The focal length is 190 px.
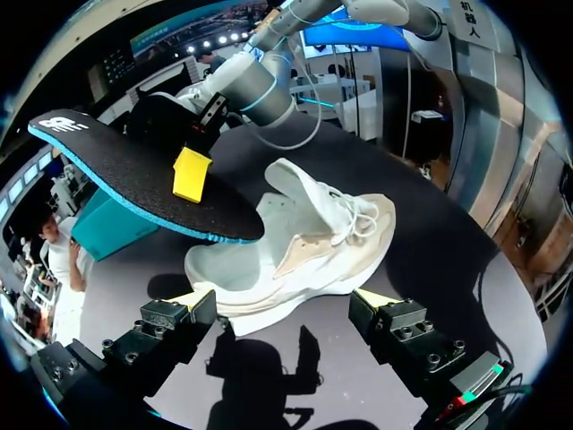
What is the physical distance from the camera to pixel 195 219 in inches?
4.16

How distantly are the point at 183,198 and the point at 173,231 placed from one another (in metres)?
0.33

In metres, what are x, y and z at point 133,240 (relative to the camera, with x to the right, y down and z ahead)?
(-0.404, 0.056, 0.388)

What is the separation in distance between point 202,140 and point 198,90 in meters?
0.14

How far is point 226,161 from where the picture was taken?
586 mm

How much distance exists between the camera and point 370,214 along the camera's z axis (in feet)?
0.66

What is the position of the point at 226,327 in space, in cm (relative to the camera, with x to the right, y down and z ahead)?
(-7.9, 14.6, 21.9)

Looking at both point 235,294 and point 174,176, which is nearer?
point 174,176

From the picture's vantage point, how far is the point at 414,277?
0.21 m

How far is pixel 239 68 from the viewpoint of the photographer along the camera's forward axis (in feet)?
0.78

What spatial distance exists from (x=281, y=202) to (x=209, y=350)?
218 mm

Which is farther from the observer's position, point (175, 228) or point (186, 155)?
point (186, 155)

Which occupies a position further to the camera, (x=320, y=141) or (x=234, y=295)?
(x=320, y=141)

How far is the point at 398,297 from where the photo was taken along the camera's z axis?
20.0 centimetres

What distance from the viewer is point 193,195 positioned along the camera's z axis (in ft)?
0.39

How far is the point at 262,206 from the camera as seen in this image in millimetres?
208

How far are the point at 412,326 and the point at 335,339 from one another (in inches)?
6.39
